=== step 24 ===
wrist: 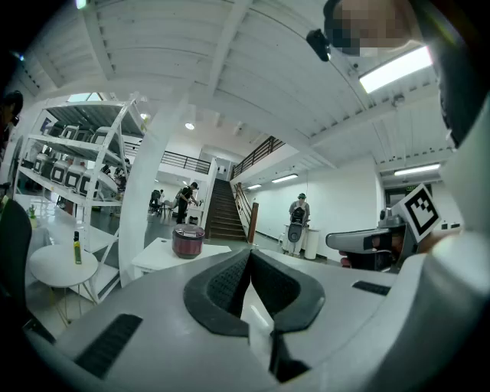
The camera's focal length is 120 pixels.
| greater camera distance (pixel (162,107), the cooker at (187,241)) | pixel (162,107) |
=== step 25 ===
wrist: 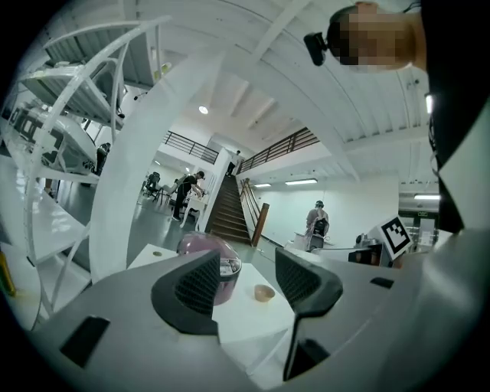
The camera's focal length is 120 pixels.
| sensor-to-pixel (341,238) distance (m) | 2.24 |
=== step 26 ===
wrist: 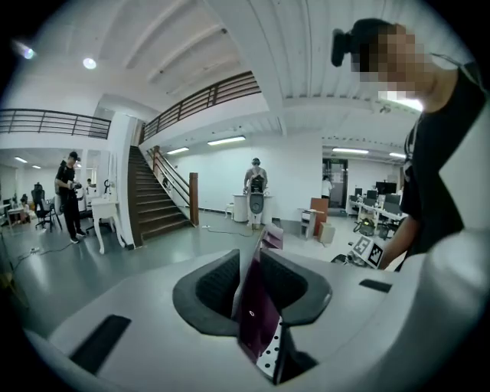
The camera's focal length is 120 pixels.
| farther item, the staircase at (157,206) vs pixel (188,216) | pixel (188,216) |
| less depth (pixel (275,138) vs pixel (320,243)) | pixel (320,243) |
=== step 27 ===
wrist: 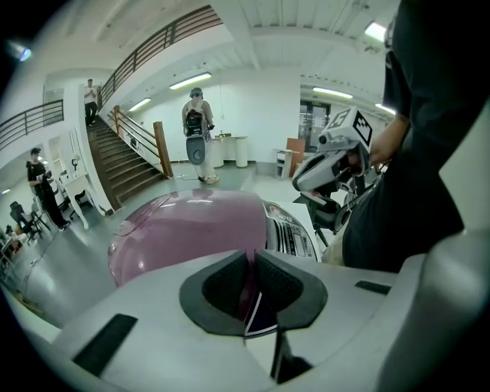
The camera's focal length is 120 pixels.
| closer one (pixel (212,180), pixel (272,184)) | pixel (212,180) |
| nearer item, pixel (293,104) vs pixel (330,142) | pixel (330,142) |
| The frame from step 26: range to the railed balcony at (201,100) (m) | 2.50 |
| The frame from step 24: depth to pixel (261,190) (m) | 5.98 |
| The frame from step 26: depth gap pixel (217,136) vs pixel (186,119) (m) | 0.91 |
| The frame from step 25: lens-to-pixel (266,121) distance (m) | 6.21 |
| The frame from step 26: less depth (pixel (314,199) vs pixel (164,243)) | pixel (164,243) |
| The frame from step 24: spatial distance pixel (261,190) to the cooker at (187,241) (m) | 5.39 |
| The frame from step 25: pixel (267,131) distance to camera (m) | 6.95 |
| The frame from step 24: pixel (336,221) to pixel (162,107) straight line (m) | 3.91 |
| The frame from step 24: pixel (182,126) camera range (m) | 6.44 |
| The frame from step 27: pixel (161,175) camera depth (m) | 2.30 |
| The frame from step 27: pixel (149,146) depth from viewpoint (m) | 2.19 |
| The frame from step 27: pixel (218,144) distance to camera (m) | 2.68 |
